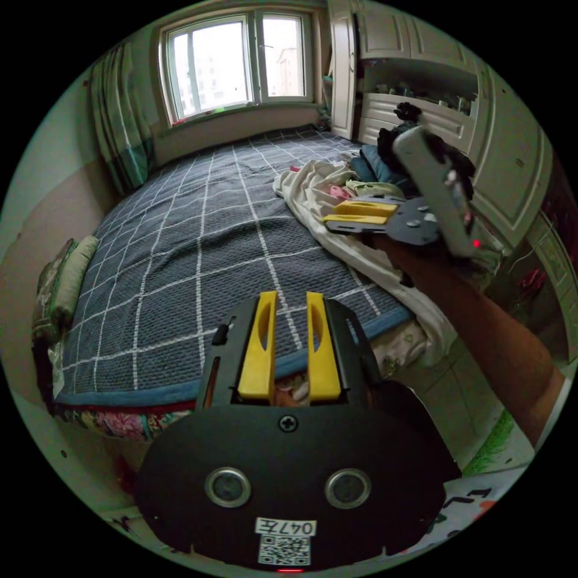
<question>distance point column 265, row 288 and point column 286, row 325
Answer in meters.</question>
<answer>I'd say 0.097 m.</answer>
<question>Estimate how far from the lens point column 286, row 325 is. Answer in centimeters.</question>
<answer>The depth is 32.3 cm.</answer>
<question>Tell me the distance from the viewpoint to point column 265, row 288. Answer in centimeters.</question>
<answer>About 36.8 cm from the camera.</answer>
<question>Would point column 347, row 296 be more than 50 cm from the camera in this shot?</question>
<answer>No</answer>
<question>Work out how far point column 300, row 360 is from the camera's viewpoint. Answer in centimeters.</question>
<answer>28.5 cm from the camera.</answer>
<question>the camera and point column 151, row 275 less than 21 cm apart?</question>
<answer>No</answer>
